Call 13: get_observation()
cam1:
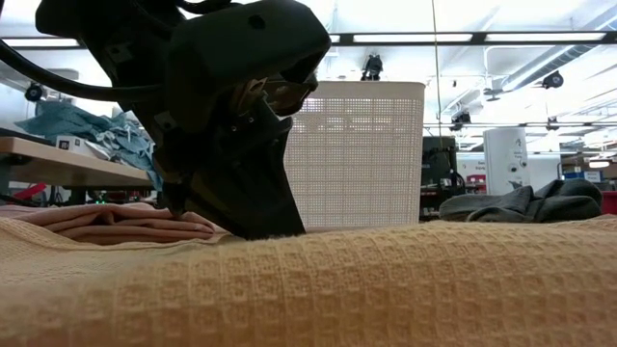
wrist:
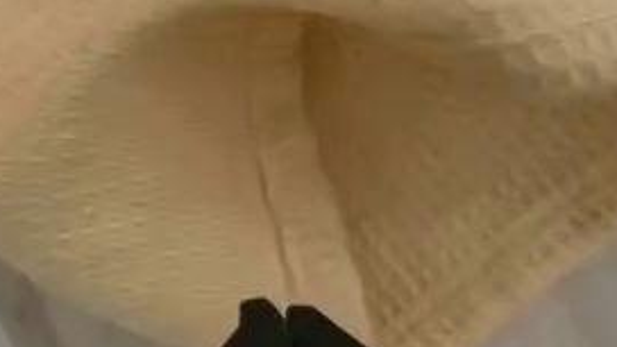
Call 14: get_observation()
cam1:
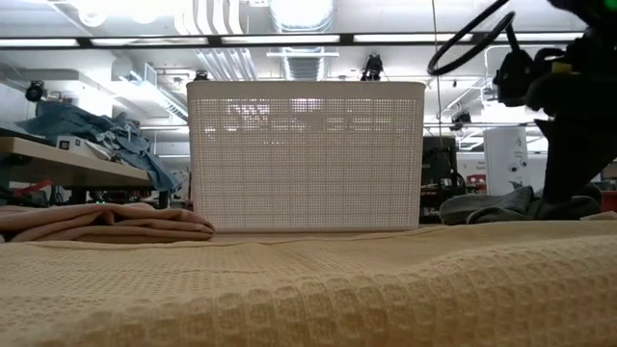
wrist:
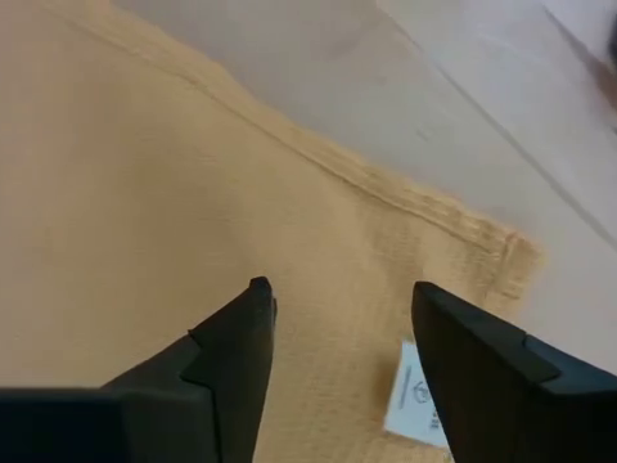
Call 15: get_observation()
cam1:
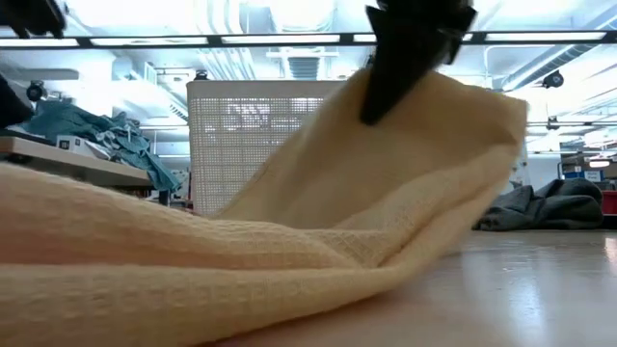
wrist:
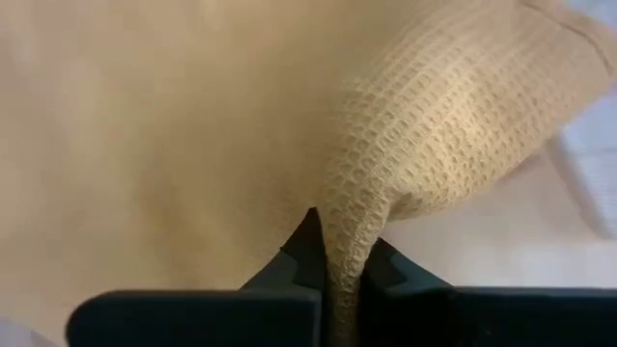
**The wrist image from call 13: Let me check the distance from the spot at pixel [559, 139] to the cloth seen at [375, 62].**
3.3 centimeters

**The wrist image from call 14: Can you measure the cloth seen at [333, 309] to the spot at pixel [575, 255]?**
9.3 centimeters

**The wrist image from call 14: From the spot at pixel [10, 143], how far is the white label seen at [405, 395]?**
16.5 centimeters

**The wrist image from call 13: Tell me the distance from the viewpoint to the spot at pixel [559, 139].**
12.8 centimeters

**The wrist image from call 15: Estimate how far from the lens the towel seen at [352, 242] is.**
7.9 centimeters

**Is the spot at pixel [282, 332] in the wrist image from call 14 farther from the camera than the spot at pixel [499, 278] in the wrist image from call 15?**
no

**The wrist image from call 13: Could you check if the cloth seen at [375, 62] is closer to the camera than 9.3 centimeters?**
no

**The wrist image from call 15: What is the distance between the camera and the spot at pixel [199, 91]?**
17.9 centimeters

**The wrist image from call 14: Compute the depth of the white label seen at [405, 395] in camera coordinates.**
14.8 centimeters

